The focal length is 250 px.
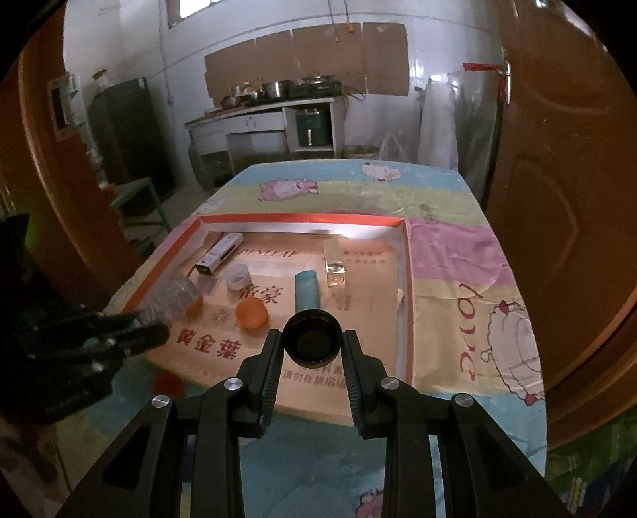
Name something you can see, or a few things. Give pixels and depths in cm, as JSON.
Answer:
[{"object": "small black jar", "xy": [313, 344], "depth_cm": 12.2}]

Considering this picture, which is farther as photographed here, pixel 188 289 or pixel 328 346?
pixel 188 289

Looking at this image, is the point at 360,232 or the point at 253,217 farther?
the point at 253,217

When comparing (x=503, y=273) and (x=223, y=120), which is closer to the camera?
(x=503, y=273)

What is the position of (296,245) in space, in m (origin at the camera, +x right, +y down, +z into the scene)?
(-0.022, -0.035, 0.313)

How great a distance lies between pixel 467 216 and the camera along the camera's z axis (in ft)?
1.102

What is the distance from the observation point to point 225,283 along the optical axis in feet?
0.902

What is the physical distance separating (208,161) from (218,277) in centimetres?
199.3

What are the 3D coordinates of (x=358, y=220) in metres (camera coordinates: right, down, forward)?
(0.055, -0.064, 0.296)

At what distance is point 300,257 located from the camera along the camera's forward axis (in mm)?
294

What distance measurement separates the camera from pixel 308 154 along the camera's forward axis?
1.651 metres

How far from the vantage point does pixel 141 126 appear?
1737 mm

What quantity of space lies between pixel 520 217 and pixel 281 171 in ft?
2.479

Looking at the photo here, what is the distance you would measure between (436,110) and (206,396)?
4.718 feet

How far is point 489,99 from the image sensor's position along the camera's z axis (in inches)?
30.32

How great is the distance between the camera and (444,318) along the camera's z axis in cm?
21.2

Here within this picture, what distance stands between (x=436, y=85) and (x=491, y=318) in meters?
1.288

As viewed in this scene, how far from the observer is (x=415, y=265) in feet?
0.881
